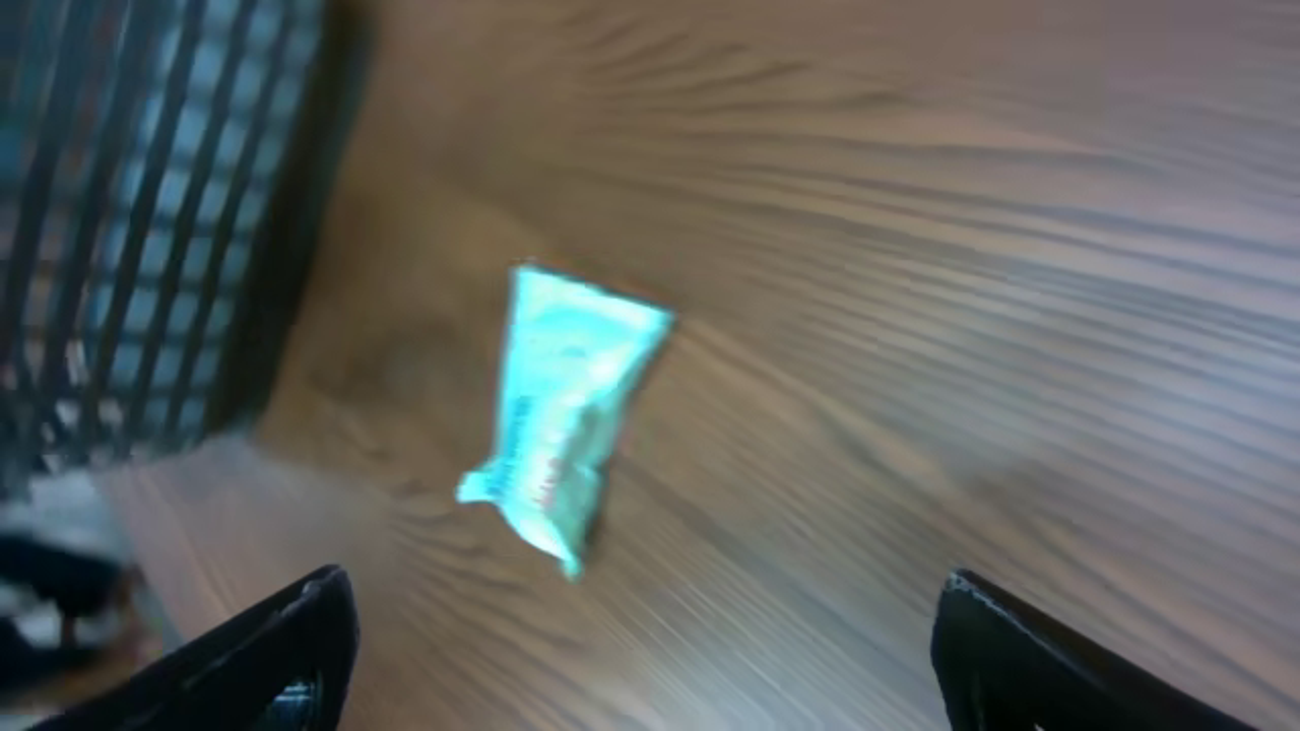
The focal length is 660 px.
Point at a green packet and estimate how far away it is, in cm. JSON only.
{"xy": [583, 336], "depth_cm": 30.5}
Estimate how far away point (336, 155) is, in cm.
45.4
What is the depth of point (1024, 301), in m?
0.231
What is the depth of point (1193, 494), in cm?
20.3
